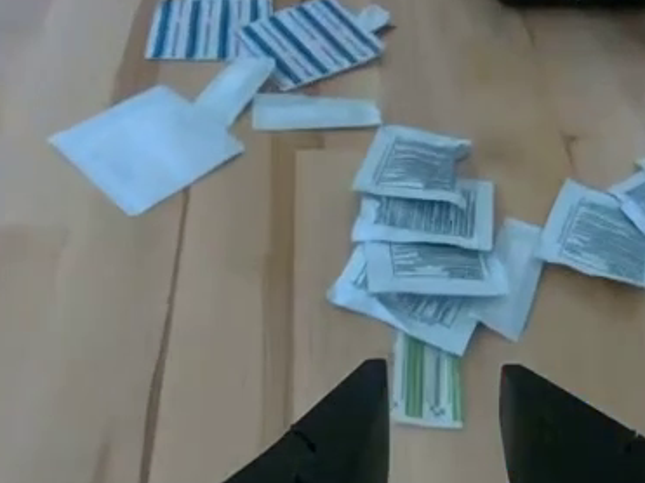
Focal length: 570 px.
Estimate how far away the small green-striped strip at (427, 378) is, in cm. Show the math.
Real size ≈ 3.0 cm
Endpoints: (427, 344), (427, 426)
Size in pixels = 426 - 344 = 82 px
Depth = focal length × real size / size in pixels = 570 × 3.0 / 82 = 20.9 cm
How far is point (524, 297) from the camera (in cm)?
22.1
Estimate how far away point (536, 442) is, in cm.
8.6
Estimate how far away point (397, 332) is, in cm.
20.7
